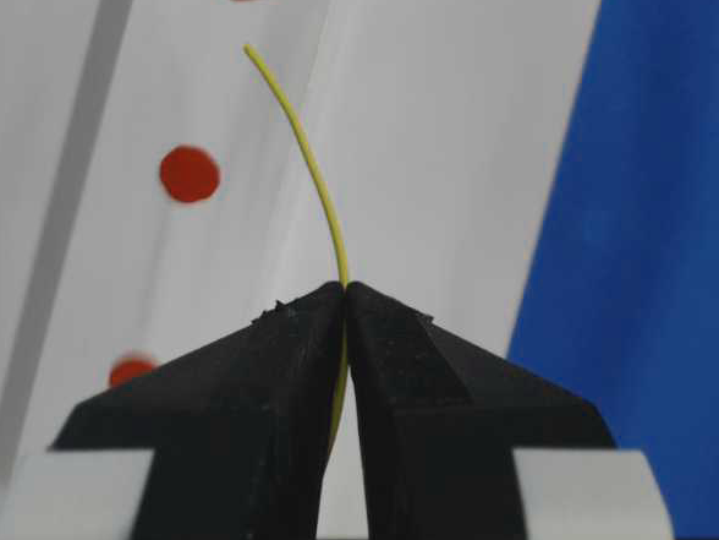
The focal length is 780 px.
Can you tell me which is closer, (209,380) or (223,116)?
(209,380)

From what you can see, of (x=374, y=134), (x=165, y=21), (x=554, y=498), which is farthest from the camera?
(x=374, y=134)

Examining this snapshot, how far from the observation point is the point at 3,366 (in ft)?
0.77

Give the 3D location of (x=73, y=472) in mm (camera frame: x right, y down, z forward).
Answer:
(-25, 18, 68)

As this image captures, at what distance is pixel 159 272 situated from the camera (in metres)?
0.22

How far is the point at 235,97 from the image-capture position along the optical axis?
220mm

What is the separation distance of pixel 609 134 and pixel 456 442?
21.4cm

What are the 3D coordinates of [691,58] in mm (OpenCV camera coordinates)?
(110, -70, 261)

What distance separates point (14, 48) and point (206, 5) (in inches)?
2.39

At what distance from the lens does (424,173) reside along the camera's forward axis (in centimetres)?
24.8

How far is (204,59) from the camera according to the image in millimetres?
218

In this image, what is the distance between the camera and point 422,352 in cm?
10.3

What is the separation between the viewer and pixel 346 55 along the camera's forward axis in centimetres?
24.2

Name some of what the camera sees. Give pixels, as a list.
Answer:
- solder [312, 157]

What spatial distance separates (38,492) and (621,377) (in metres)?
0.24

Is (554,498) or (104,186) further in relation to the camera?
(104,186)

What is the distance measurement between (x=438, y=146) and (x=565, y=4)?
0.06 metres

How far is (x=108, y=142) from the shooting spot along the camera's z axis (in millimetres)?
217
